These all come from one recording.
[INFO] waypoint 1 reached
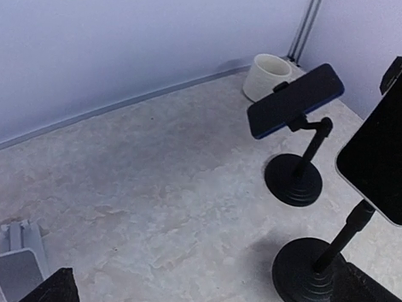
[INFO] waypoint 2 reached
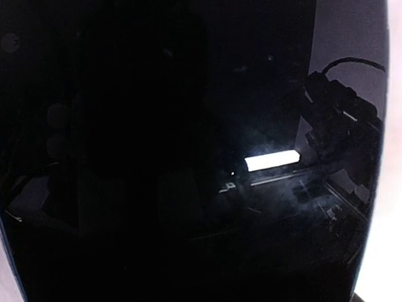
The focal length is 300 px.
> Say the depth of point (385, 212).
10.3 centimetres
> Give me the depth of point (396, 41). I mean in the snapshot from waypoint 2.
10.2 centimetres
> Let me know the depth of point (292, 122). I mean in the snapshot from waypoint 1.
38.9 centimetres
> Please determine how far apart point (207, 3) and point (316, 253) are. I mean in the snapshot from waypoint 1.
51.2 centimetres
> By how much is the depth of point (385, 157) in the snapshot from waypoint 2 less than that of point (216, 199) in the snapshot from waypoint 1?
38.5 centimetres
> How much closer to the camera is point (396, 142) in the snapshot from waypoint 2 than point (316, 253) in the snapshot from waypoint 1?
27.1 centimetres
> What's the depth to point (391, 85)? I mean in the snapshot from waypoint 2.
10.2 centimetres
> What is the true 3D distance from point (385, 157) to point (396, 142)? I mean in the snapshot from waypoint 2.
0.8 centimetres
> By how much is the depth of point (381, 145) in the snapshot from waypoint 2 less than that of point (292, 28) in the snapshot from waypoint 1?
71.4 centimetres
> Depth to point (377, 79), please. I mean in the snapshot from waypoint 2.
10.1 centimetres
